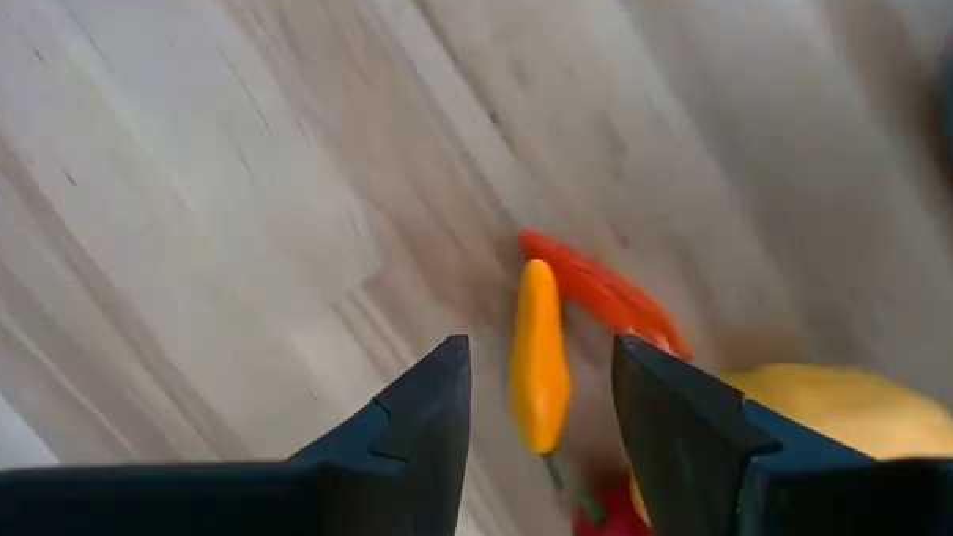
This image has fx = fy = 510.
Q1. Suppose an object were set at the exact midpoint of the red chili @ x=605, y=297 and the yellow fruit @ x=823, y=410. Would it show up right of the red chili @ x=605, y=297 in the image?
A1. Yes.

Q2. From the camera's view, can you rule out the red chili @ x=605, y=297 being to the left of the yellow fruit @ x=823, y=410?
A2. No.

